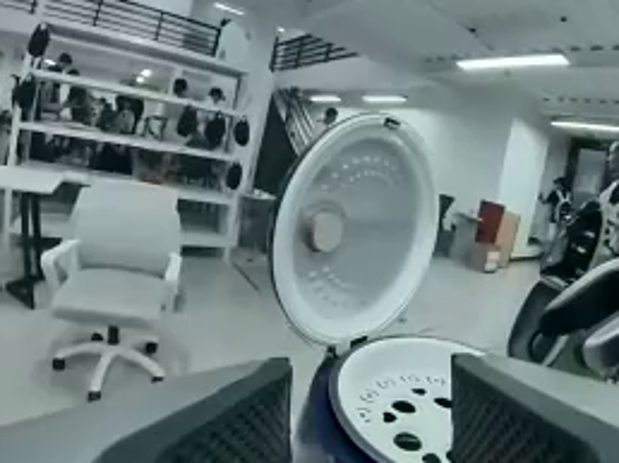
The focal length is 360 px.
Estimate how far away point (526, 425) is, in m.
0.064
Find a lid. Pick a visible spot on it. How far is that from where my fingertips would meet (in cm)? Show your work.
Where the fingertips would meet: pixel (391, 351), depth: about 11.0 cm
Lid: pixel (356, 219), depth: about 40.9 cm
Forward = object depth - fingertip depth = 40.9 - 11.0 = 29.9 cm
Right of the fingertips: about -1.9 cm
Down from the fingertips: about -1.3 cm
Total distance = sqrt(forward^2 + right^2 + down^2) = sqrt(29.9^2 + (-1.9)^2 + (-1.3)^2) = 30.0 cm
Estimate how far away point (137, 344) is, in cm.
163.1
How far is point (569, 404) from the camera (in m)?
0.061
